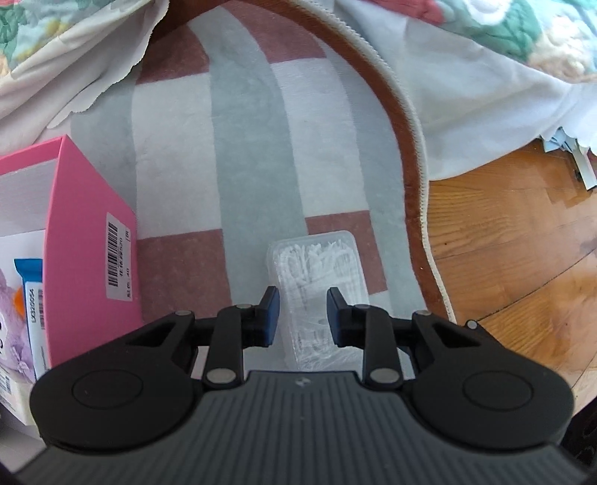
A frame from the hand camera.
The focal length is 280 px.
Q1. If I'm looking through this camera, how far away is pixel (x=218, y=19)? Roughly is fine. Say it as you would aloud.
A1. Sixteen centimetres

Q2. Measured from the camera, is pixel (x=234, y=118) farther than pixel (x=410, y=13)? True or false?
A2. True

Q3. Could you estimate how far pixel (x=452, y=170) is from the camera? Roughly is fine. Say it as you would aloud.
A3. Twenty-five centimetres

